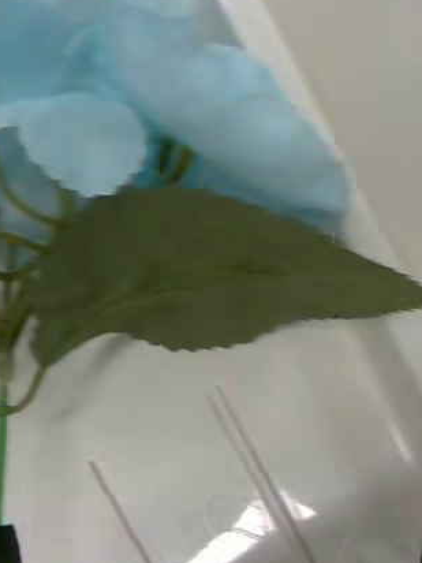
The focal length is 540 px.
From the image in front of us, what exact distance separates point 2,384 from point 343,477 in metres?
0.13

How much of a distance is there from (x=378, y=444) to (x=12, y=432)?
132 mm

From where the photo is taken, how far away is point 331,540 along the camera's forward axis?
0.20 m

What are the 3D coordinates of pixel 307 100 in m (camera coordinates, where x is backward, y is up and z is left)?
(-0.175, 0.060, -0.032)

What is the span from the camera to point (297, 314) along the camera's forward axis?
0.602 feet

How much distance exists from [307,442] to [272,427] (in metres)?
0.01

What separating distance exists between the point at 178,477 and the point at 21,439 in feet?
0.19

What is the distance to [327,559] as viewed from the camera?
19.6 centimetres

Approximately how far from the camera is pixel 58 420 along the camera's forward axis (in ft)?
0.62

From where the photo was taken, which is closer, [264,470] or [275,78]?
[275,78]

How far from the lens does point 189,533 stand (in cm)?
19.3

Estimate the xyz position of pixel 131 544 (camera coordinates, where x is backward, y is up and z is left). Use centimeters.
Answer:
(-19.2, -9.4, 2.8)

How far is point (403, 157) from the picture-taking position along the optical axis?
0.20 metres

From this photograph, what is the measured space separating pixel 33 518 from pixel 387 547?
12.9 centimetres

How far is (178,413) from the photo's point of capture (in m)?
0.19

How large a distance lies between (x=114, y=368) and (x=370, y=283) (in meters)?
0.09

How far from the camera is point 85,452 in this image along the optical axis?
190mm

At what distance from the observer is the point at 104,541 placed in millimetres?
192

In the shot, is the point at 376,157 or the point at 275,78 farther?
the point at 376,157

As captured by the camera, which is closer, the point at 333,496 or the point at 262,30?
the point at 262,30

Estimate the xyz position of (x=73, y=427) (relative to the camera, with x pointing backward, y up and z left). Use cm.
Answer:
(-19.0, -5.1, 4.9)
